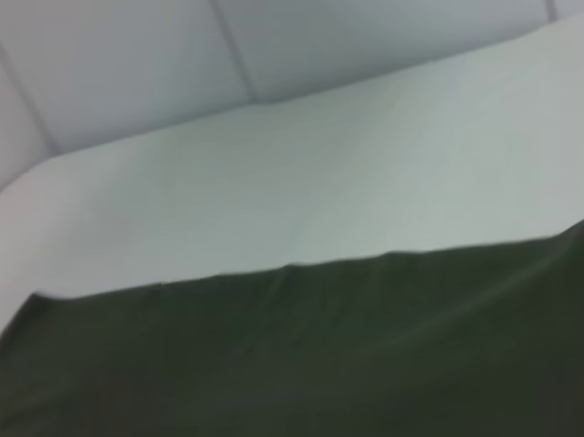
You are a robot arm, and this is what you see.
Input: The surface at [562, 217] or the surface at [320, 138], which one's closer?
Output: the surface at [562, 217]
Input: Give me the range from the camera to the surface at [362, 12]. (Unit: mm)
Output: 854 mm
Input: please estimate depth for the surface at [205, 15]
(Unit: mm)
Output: 937 mm
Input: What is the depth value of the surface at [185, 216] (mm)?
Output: 742 mm
